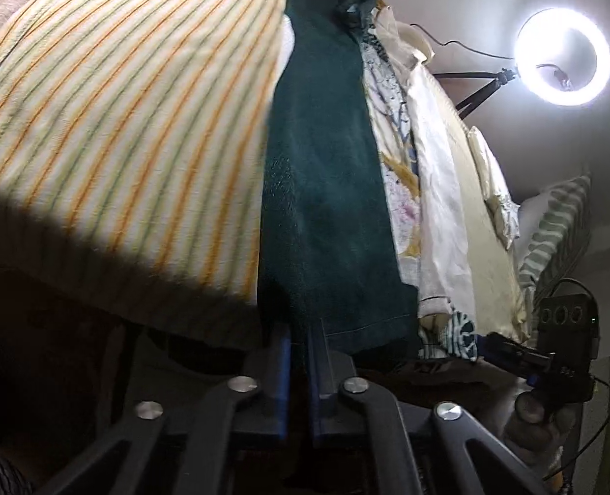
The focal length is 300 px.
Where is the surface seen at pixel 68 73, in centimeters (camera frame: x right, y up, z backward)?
(-9.6, 7.2, -7.9)

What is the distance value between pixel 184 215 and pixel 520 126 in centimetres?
97.7

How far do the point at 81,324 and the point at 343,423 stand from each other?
422 mm

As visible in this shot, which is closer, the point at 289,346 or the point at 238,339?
the point at 289,346

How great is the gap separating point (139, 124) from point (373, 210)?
14.0cm

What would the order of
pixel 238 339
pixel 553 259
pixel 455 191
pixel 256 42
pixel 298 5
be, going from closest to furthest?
1. pixel 238 339
2. pixel 256 42
3. pixel 298 5
4. pixel 455 191
5. pixel 553 259

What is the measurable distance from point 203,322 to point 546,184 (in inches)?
48.89

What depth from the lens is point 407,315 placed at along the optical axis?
186 millimetres

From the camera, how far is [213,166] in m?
0.120

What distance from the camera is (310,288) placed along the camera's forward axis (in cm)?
13.0

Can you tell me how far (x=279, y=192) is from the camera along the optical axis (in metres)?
0.129

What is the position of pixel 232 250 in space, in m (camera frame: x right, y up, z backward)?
(-0.029, -0.001, -0.119)

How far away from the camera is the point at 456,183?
342 mm

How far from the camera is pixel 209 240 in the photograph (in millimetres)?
112

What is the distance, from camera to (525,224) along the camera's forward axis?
2.939 feet

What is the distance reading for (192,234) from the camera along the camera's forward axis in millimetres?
108

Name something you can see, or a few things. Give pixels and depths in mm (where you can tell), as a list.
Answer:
- ring light (564,58)
- cream blanket (119,102): 95 mm
- dark green garment (325,181): 161 mm
- striped pillow (556,225)
